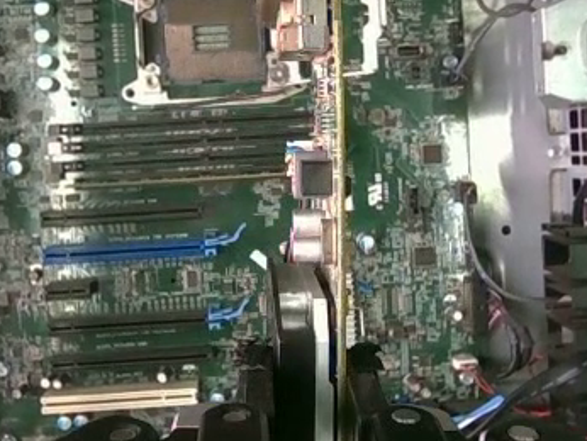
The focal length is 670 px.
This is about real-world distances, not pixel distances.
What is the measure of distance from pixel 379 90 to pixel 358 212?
0.070 meters

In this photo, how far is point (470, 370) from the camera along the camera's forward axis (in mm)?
389

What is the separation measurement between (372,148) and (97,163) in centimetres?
15.4

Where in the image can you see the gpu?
(313, 185)

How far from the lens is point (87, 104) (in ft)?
1.198

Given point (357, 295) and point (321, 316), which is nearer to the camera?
point (321, 316)

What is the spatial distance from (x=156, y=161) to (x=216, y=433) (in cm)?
28.1

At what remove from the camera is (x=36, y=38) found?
13.85 inches

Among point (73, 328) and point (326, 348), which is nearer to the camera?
point (326, 348)

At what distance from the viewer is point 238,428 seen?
4.19 inches

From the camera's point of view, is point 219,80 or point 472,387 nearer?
point 219,80

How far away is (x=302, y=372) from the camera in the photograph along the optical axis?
0.462 ft

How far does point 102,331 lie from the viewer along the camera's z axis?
1.241 feet

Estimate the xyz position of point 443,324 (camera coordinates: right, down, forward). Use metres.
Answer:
(0.086, 0.059, 0.393)

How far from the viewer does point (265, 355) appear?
0.146 meters

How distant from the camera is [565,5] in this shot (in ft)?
0.981

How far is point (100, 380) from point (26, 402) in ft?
0.146

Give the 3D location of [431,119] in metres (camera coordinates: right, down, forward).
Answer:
(0.079, -0.058, 0.381)
